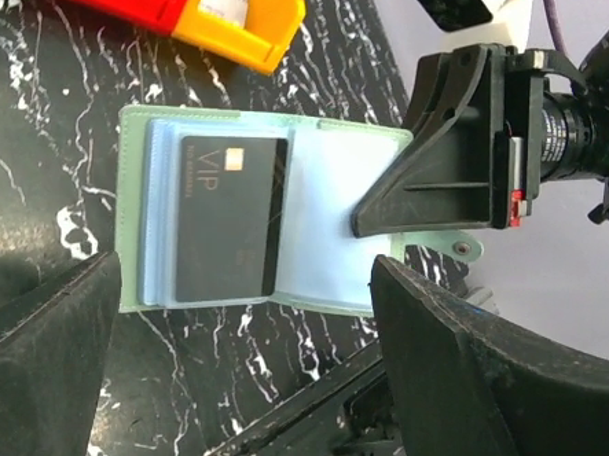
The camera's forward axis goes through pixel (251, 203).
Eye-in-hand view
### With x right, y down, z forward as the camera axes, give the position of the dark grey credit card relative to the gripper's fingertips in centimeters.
(-0.8, -3.1, 11.3)

